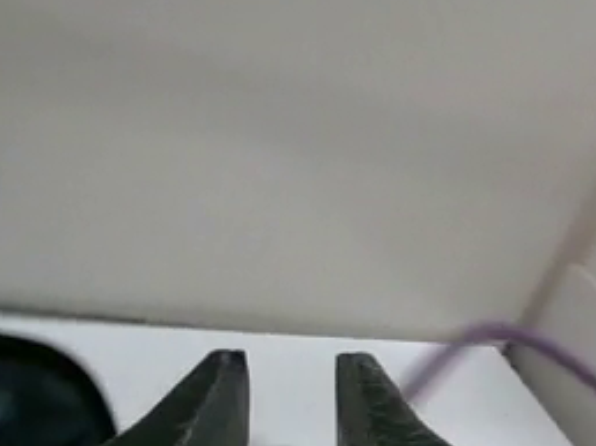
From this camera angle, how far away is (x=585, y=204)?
111.8 centimetres

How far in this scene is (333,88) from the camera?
85.2 cm

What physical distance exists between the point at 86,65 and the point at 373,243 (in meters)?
0.401

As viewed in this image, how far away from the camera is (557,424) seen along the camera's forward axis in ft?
3.623

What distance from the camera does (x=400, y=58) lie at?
86.1 centimetres

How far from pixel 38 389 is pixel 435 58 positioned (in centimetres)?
48.5

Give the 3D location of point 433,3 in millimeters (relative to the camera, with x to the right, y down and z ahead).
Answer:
(124, -200, 835)

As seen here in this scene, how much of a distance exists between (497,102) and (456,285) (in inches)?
10.44

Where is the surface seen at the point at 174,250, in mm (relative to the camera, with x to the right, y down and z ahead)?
(-121, 28, 895)

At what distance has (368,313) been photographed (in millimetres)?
1079

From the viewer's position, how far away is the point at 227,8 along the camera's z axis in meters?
0.754

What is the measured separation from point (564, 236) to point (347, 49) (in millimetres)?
466

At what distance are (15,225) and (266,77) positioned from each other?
10.15 inches

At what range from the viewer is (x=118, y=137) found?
0.790 m

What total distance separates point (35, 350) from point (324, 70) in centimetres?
37.0

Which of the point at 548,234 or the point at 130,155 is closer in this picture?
the point at 130,155

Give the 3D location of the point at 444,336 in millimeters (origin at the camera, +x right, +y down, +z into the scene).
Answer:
(193, 149, 1177)

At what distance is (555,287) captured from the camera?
1.140 m

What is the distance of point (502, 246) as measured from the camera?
1110 mm
